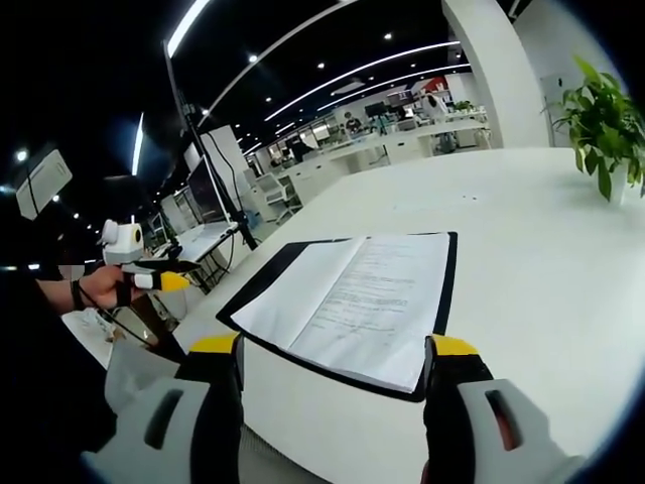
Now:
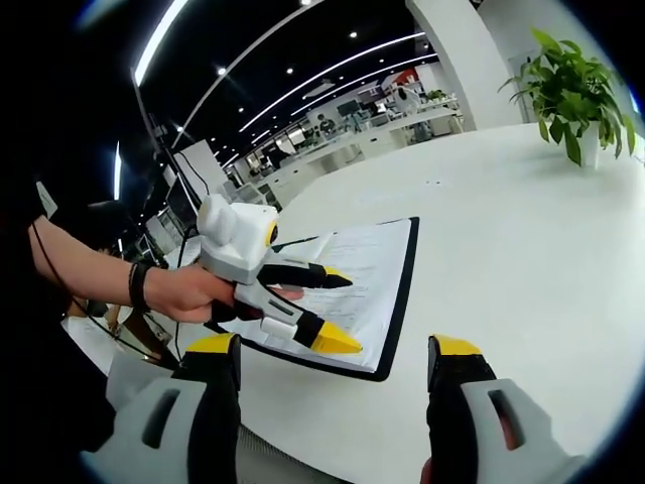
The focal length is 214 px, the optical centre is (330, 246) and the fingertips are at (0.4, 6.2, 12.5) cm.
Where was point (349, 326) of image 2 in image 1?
[387, 343]
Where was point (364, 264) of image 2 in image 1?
[402, 276]
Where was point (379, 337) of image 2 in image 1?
[419, 357]
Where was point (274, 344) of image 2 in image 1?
[301, 352]
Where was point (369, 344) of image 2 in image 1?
[410, 364]
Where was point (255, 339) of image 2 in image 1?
[277, 343]
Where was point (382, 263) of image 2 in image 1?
[421, 277]
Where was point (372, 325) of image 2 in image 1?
[412, 344]
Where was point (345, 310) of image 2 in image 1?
[382, 324]
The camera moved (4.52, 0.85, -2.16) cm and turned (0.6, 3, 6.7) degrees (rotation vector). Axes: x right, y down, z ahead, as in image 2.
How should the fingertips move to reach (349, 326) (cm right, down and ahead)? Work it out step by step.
Match in image 1: (387, 343)
Lens distortion: too large to triangulate
Depth by eye: about 25.3 cm
Right of the camera: about 2.4 cm
Down from the camera: about 10.0 cm
Offset = (right, down, depth) - fingertips = (2.4, 10.0, 25.3) - (0.4, 6.2, 12.5) = (2.0, 3.8, 12.8) cm
Between the fingers? no
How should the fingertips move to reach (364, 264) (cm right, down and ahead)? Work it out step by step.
Match in image 1: (402, 276)
Lens distortion: too large to triangulate
Depth by eye: about 35.3 cm
Right of the camera = (x - centre x) * depth / focal length = (364 - 330) * 35.3 / 214 = 5.6 cm
Down from the camera = (y - centre y) * depth / focal length = (264 - 246) * 35.3 / 214 = 3.0 cm
Offset = (right, down, depth) - fingertips = (5.6, 3.0, 35.3) - (0.4, 6.2, 12.5) = (5.2, -3.2, 22.8) cm
Between the fingers? no
